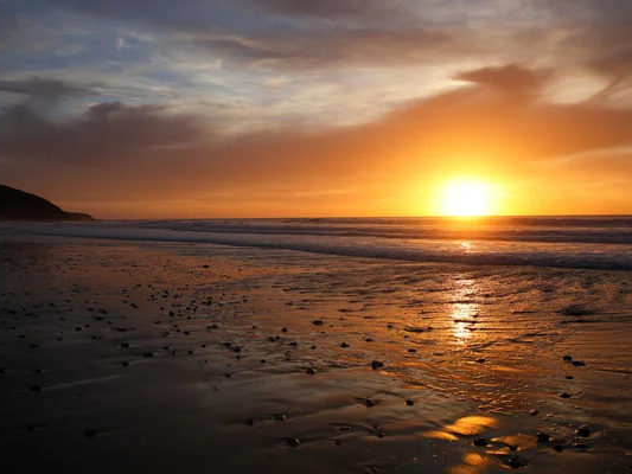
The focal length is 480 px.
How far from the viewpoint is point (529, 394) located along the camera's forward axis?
7466mm

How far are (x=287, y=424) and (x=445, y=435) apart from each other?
1.99 metres

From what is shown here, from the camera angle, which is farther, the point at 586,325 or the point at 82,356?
the point at 586,325

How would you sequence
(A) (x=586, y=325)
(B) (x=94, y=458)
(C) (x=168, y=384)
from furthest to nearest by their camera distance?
(A) (x=586, y=325), (C) (x=168, y=384), (B) (x=94, y=458)

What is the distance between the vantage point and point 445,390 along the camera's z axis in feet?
24.8

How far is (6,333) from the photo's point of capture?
10.8m

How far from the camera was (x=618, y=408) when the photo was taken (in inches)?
272

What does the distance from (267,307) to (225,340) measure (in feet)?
13.5

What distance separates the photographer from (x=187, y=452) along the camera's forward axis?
537cm

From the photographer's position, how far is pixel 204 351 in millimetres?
9800

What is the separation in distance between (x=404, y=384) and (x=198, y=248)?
3561cm

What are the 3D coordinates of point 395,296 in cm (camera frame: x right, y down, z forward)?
(274, 207, 1666)

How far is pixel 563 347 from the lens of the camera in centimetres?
1022

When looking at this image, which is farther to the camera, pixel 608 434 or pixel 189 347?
pixel 189 347

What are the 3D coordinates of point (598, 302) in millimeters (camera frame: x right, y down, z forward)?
(8855, 2070, 15292)

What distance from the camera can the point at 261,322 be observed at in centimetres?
1263

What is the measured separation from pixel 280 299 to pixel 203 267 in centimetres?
1108

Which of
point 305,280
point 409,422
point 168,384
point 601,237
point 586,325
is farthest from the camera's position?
point 601,237

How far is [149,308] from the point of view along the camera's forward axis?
46.9ft

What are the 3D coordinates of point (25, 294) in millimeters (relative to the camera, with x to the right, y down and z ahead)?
(-10040, 1991, 16360)

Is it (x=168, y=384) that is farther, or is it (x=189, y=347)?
(x=189, y=347)

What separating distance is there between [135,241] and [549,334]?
156 feet

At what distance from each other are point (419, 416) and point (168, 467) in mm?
3310
